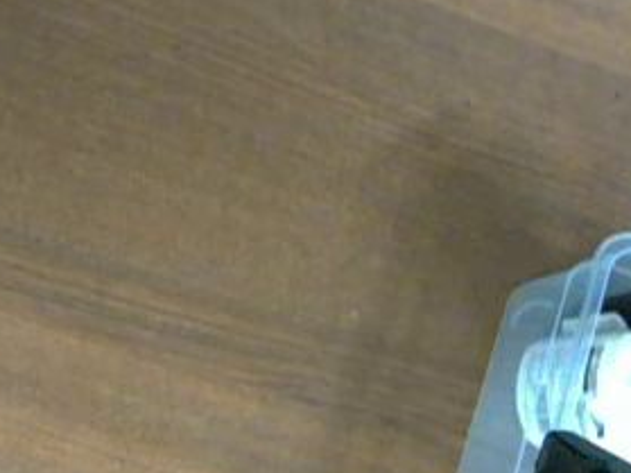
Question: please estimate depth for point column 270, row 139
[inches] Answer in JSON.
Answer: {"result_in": 18.1}

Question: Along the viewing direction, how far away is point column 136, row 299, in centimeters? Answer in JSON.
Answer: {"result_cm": 41.8}

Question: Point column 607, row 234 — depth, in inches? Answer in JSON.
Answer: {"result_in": 20.1}

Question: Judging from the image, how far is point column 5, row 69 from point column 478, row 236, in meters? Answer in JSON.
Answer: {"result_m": 0.312}

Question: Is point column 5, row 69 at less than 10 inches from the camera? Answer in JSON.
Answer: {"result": false}

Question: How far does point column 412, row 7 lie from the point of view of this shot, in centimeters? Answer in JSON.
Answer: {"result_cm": 50.6}

